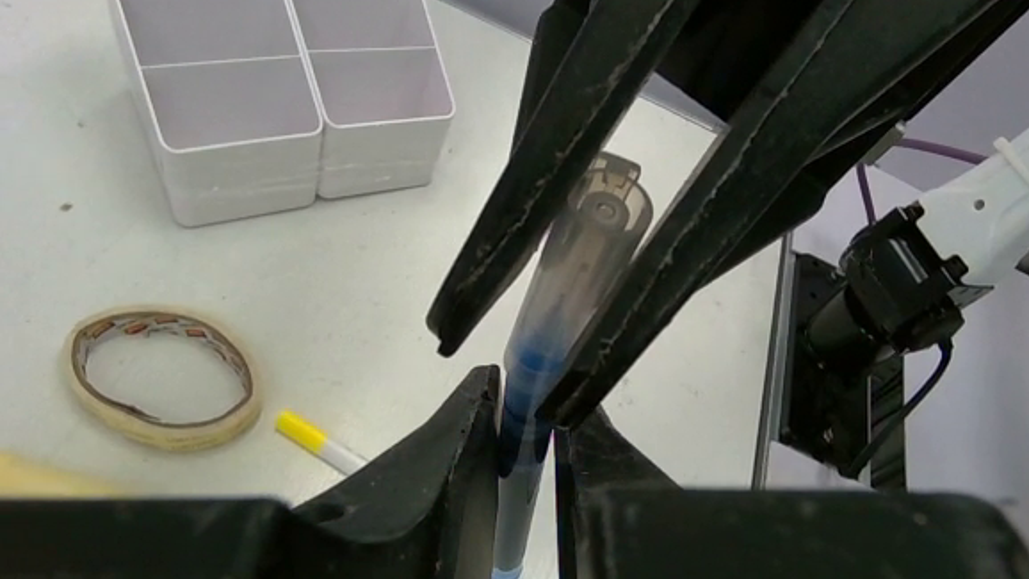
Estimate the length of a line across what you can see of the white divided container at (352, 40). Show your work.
Physical size ≈ 8.7 cm
Opposite edges: (307, 49), (429, 25)
Size in pixels = √((429 - 307)² + (49 - 25)²) = 124 px
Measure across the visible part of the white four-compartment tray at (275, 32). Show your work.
Physical size ≈ 19.8 cm
Opposite edges: (129, 67), (423, 5)
Size in pixels = √((423 - 129)² + (67 - 5)²) = 300 px
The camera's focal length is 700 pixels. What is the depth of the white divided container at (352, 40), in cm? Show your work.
Distance from the camera = focal length · physical size / size in pixels = 700 · 8.7 / 124 = 49.1 cm
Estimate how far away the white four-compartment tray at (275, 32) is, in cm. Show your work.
Distance from the camera = focal length · physical size / size in pixels = 700 · 19.8 / 300 = 46.2 cm
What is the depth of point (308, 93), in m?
0.446
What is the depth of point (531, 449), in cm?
12.8
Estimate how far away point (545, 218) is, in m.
0.091
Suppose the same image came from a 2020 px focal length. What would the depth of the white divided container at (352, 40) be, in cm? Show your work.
Distance from the camera = focal length · physical size / size in pixels = 2020 · 8.7 / 124 = 141.7 cm
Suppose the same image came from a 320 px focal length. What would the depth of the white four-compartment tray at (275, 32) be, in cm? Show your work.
Distance from the camera = focal length · physical size / size in pixels = 320 · 19.8 / 300 = 21.1 cm
